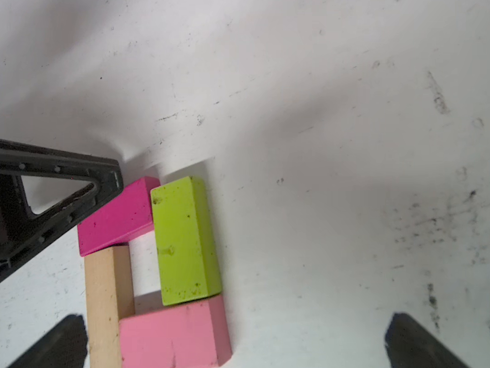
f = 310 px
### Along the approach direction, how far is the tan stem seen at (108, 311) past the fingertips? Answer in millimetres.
59

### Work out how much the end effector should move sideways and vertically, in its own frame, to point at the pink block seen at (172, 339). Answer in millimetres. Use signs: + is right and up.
(-34, -62)

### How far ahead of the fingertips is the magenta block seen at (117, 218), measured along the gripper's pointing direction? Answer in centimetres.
9.1

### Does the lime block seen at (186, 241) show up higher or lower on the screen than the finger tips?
higher

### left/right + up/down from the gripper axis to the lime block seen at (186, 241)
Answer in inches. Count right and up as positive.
(-1.1, -1.0)

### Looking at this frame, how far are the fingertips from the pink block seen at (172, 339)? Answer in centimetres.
8.1

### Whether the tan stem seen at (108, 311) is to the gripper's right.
no

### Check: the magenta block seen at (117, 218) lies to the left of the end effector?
yes

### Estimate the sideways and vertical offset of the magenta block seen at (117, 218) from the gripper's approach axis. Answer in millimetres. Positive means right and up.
(-75, -30)

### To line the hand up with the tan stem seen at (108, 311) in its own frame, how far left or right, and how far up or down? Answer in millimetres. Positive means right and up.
(-76, -68)

